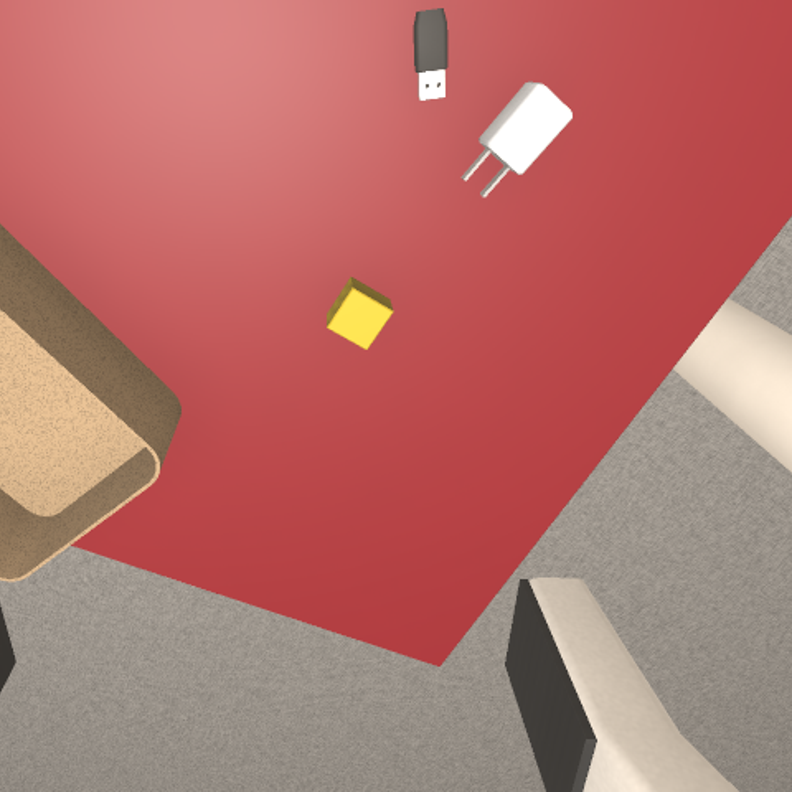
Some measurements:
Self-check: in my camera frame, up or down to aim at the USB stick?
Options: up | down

up

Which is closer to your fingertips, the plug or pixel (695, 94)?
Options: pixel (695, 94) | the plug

the plug

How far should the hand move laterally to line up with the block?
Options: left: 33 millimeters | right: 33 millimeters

right: 33 millimeters

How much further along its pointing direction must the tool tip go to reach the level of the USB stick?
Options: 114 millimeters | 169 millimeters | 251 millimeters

251 millimeters

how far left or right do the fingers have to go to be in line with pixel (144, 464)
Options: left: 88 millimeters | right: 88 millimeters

left: 88 millimeters

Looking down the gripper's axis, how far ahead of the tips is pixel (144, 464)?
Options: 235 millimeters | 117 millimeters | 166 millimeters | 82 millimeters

235 millimeters

